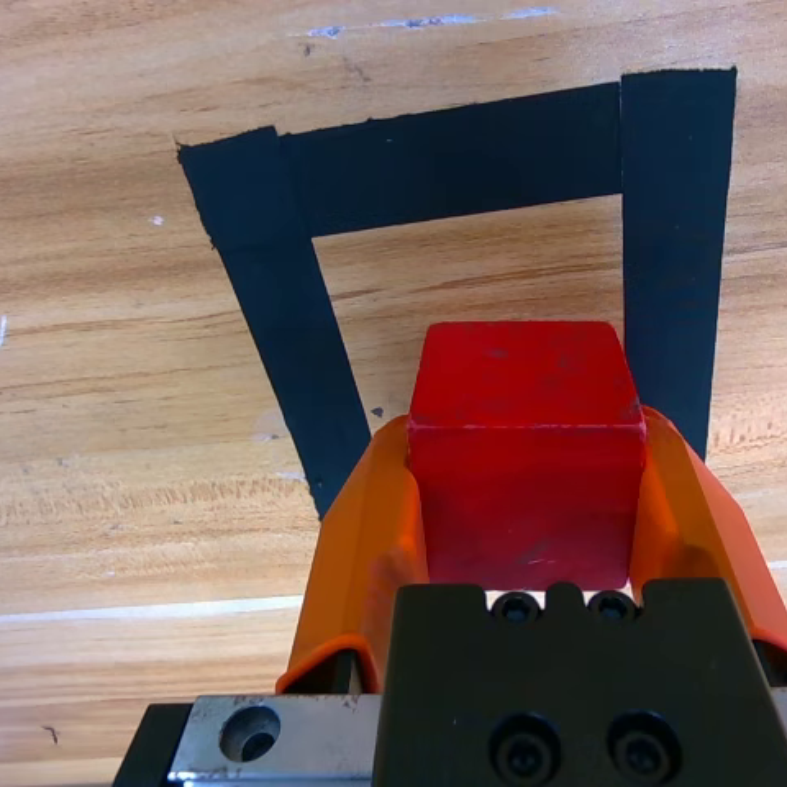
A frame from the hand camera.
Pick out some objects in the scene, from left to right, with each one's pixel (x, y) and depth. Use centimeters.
- black tape: [246, 204], 12.7 cm
- black tape: [556, 146], 11.9 cm
- black tape: [676, 127], 11.6 cm

